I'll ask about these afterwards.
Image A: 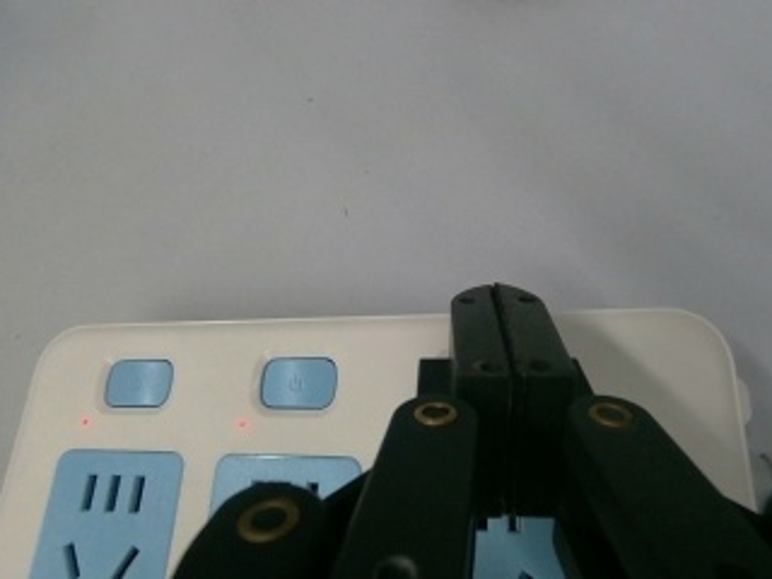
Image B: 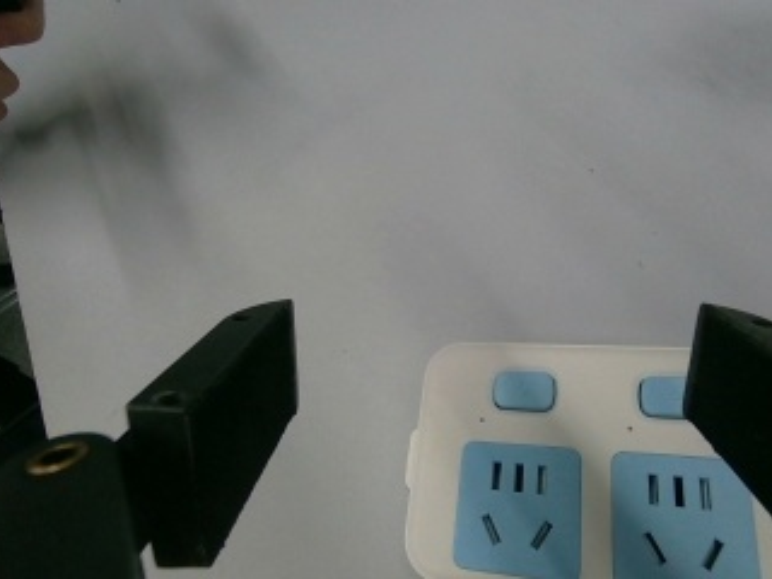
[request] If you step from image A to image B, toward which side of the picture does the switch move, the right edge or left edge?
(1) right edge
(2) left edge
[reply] 1
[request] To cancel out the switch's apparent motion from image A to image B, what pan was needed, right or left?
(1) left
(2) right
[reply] 2
